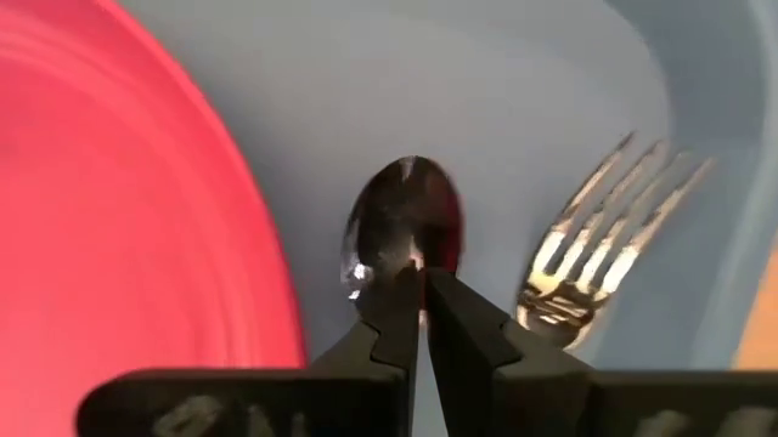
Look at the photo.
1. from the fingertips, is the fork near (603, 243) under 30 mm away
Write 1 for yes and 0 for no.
0
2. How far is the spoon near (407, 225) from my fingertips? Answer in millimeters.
18
